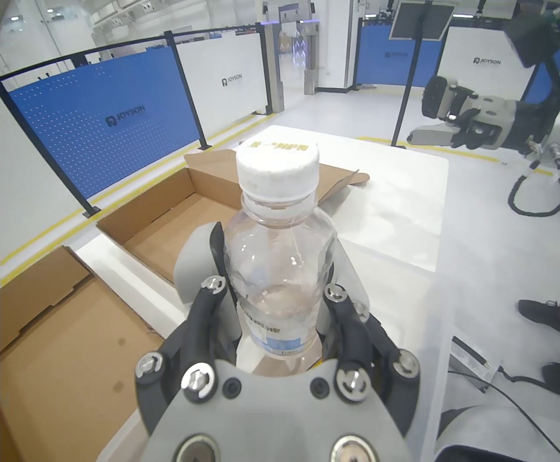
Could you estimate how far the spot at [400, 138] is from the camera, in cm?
around 237.9 cm
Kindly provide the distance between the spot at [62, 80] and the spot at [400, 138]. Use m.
around 3.205 m
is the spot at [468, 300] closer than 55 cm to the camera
no
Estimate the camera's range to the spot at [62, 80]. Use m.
around 1.396 m
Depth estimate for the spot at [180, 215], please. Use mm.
around 457 mm
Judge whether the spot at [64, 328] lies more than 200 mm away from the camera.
yes
